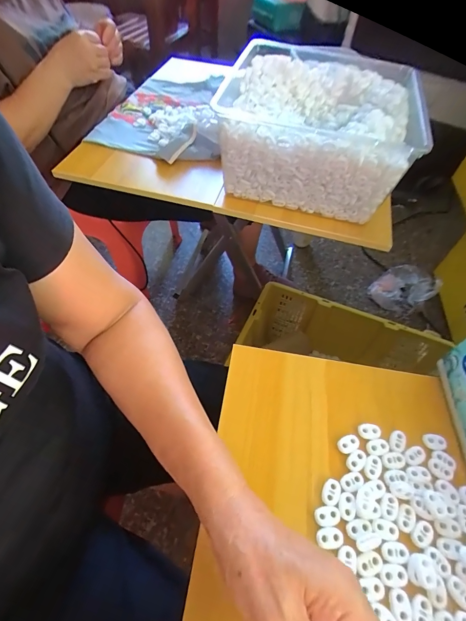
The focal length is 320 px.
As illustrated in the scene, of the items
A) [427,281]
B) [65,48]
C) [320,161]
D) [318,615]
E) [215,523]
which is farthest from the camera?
[427,281]

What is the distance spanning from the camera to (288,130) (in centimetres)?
45.0

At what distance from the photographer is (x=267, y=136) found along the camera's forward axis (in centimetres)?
45.6

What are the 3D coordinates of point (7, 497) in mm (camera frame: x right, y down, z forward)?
(-171, 142, 242)

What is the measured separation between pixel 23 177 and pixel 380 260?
1.25m

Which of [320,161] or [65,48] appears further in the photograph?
[65,48]

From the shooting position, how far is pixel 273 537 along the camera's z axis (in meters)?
0.20

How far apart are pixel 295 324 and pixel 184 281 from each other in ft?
1.52

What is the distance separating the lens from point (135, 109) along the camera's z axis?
0.70m

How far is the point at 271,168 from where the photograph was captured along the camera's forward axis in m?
0.49

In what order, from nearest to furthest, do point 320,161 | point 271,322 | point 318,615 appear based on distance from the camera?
point 318,615
point 320,161
point 271,322

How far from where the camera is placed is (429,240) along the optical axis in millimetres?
1235

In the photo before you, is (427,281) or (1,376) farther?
(427,281)

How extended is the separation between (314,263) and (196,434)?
1.07m

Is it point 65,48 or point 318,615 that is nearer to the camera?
point 318,615

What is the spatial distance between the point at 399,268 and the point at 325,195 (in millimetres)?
765

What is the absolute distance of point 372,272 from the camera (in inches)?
46.45

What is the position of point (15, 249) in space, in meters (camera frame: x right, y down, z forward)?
(-0.140, -0.039, 0.206)

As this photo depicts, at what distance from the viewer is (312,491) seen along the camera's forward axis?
0.30 meters

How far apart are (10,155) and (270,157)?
35.4 centimetres

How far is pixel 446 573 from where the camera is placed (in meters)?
0.26

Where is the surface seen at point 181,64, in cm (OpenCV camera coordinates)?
(-15.2, -72.5, 94.5)

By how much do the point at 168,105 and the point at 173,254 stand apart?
0.55m
